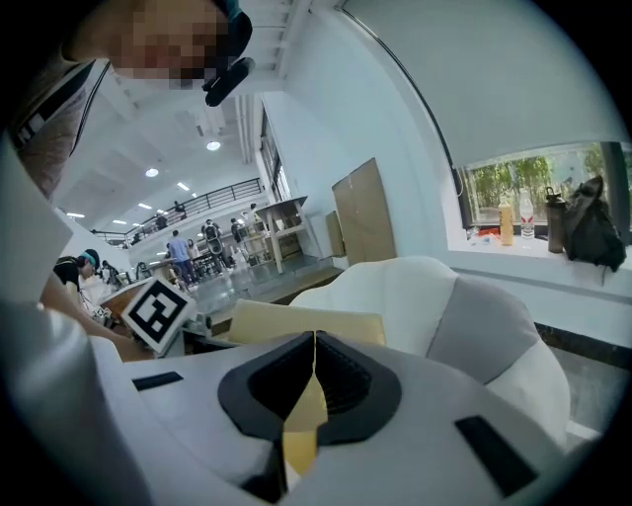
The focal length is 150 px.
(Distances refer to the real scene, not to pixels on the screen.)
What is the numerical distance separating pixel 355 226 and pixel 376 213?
27.9 centimetres

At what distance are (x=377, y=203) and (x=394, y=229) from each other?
0.716ft

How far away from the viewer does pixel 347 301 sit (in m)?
0.544

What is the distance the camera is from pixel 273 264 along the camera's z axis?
2.519 metres

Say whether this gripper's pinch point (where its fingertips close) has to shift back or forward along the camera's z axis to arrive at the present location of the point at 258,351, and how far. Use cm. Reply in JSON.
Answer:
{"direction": "back", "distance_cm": 3.3}

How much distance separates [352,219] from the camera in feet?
4.183

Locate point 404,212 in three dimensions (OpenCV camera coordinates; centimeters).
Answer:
(52.4, -27.3, 79.1)

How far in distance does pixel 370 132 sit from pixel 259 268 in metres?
2.491

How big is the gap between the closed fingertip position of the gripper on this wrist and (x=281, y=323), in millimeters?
85

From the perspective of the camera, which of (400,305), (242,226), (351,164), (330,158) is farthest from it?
(242,226)

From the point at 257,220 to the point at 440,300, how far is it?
10.611 ft

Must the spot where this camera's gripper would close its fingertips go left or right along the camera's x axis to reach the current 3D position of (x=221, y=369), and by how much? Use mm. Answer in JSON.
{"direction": "left", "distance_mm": 41}

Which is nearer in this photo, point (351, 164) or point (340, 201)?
point (351, 164)

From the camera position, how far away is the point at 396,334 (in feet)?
1.274

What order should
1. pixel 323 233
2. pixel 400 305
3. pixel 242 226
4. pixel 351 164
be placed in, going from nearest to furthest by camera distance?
pixel 400 305 → pixel 351 164 → pixel 323 233 → pixel 242 226

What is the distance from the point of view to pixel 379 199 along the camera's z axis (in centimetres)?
92.0

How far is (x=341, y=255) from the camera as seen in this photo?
160.2cm

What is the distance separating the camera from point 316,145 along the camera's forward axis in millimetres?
1359

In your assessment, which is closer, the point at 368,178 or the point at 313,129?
the point at 368,178

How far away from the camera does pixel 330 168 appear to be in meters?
1.312

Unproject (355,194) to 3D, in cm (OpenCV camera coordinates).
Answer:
(31.3, -52.2, 112.7)

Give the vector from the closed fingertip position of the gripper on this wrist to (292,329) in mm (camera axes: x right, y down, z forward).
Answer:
(-22, 36, 69)

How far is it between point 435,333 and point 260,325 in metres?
0.429

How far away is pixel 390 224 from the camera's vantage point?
0.916m

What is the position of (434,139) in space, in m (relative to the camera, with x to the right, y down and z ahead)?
(0.618, -0.624, 0.532)

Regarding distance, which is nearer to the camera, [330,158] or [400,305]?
[400,305]

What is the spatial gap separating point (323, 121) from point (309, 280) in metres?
1.537
